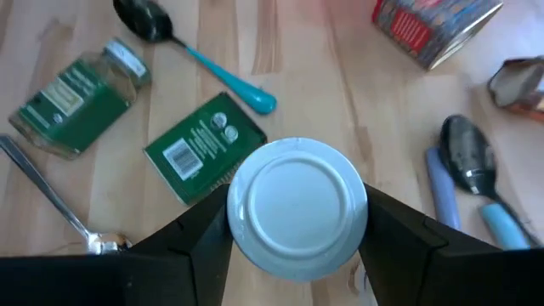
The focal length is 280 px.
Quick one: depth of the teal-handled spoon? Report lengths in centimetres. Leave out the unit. 27.1
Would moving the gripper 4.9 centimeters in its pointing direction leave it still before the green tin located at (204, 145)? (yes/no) Yes
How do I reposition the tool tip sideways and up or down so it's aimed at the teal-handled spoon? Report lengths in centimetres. left 8.0, up 4.5
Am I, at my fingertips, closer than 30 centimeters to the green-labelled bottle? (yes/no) Yes
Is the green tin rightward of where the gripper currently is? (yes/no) No
